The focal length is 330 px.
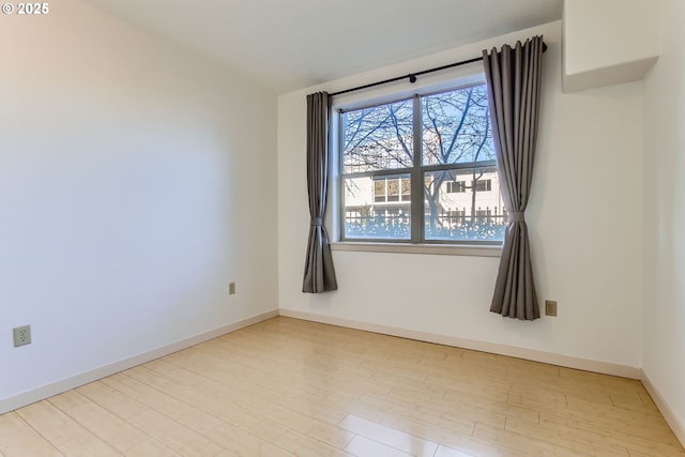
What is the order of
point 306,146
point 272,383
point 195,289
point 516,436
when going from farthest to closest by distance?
point 306,146
point 195,289
point 272,383
point 516,436

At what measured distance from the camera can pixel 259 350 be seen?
8.99 ft

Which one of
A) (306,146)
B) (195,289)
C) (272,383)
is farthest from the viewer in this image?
(306,146)

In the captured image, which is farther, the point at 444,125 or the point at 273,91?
the point at 273,91

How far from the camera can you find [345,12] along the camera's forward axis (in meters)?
2.30

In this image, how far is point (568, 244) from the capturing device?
2.38 meters

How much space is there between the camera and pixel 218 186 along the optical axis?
311 cm

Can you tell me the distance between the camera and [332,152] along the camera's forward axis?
3436 mm

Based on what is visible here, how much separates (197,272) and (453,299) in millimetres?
2218

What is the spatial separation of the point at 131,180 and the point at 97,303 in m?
0.88

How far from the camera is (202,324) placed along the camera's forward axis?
2971mm

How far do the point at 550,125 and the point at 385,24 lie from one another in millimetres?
1404

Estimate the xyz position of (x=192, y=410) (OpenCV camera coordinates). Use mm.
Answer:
(-832, 1007, 1845)

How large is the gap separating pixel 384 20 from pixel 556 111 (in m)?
1.39

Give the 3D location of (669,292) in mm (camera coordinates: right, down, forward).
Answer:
(1706, 335, 1739)

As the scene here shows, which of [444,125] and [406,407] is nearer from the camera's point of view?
[406,407]

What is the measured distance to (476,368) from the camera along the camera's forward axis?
237cm

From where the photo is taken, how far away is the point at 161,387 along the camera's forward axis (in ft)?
6.91

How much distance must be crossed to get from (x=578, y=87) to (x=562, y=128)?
0.90 ft

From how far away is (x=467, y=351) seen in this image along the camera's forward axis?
2.69 m

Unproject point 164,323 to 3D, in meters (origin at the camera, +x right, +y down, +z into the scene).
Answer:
(-1.42, 0.76, 2.65)

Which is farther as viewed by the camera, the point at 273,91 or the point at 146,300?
the point at 273,91

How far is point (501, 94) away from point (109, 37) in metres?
2.81
